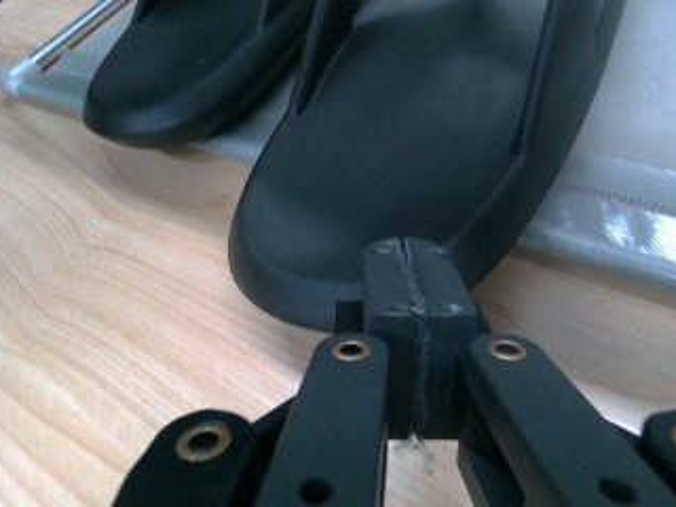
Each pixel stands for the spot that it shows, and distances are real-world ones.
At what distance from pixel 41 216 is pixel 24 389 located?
0.305 ft

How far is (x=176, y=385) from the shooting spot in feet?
0.521

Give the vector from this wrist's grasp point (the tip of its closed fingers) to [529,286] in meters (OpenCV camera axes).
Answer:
(0.046, 0.004, 0.031)

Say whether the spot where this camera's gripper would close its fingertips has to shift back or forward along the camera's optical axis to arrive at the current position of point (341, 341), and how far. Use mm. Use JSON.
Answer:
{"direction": "back", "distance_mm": 38}

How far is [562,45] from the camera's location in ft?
0.350

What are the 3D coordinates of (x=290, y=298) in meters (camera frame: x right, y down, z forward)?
(-0.011, 0.010, 0.106)

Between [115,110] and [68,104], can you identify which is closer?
[115,110]

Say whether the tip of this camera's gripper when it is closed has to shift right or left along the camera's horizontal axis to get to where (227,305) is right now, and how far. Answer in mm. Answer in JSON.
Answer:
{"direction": "left", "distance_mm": 56}

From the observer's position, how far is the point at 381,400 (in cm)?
6.0

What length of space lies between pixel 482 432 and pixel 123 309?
157mm

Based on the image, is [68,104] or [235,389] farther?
[68,104]

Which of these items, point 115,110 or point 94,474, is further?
point 115,110

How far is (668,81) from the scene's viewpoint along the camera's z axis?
16.7 centimetres

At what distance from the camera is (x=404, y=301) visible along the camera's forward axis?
0.079m

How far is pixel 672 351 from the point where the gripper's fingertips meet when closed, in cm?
8.0

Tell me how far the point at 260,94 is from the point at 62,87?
0.152m

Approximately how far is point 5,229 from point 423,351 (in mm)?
239

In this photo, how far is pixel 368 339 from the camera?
0.073m

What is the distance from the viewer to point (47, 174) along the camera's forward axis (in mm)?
251

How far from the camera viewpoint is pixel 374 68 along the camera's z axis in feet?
0.566

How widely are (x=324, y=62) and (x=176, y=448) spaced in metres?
0.159

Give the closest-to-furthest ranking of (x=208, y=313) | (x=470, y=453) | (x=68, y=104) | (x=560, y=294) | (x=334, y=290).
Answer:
(x=470, y=453) < (x=334, y=290) < (x=560, y=294) < (x=208, y=313) < (x=68, y=104)

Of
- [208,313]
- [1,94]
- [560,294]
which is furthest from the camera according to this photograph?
[1,94]

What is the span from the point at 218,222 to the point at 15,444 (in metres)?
0.104

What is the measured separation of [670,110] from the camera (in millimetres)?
159

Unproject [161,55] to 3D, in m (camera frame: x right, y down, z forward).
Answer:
(-0.080, -0.090, 0.212)

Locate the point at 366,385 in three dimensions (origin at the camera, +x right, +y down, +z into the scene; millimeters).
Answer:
(4, 18, 63)
